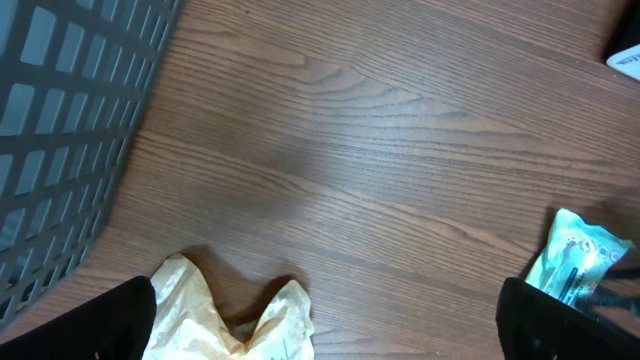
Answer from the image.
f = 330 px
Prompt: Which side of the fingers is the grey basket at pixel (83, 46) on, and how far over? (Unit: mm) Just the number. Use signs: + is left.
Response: 136

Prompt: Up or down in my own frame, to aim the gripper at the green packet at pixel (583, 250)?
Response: down

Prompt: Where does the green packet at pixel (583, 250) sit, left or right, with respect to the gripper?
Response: right

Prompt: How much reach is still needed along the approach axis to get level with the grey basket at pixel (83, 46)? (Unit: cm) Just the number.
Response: 12.7

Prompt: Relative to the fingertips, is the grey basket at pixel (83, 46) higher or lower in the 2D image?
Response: higher

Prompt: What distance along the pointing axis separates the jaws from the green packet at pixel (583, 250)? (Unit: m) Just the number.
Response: 0.235

